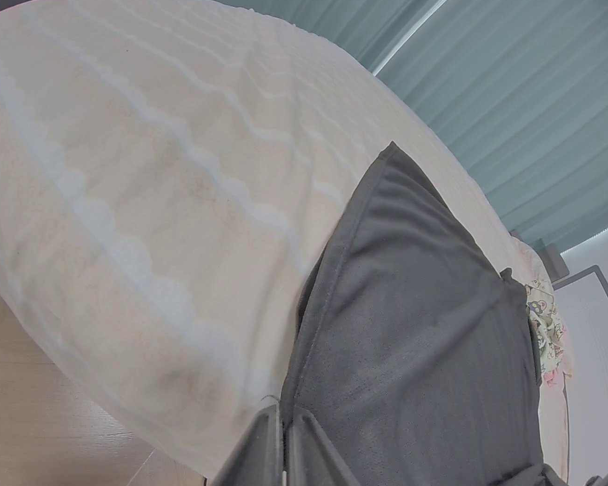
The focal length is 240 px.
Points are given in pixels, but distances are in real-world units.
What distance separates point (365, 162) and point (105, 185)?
26.4 cm

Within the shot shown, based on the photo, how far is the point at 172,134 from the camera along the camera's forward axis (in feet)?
0.470

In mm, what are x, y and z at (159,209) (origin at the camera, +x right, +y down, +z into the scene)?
(-73, -19, 112)

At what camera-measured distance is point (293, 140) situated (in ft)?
0.707

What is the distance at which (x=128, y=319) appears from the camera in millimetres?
84

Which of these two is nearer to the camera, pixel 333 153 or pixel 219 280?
pixel 219 280

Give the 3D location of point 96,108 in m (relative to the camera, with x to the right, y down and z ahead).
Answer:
(-0.135, -0.099, 0.121)

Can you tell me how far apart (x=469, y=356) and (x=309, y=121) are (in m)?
0.301

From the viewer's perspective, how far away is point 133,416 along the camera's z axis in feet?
0.299

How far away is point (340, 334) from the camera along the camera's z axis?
125 millimetres

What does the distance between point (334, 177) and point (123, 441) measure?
54.5cm

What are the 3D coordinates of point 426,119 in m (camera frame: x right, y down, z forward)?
(0.772, -0.803, 1.407)

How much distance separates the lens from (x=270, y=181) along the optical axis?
0.169 m

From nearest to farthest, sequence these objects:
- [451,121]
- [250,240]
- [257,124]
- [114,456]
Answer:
1. [250,240]
2. [257,124]
3. [114,456]
4. [451,121]

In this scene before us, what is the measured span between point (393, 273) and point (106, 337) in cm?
18.9

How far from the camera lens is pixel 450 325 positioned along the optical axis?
0.653 feet

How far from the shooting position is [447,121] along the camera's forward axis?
135.7cm

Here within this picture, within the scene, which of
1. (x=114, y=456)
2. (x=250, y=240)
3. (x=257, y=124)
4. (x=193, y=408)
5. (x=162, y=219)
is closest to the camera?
(x=193, y=408)

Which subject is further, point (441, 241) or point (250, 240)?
point (441, 241)

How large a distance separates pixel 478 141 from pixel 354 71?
1.071 metres

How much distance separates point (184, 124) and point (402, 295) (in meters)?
0.204

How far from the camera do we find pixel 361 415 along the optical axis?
105mm
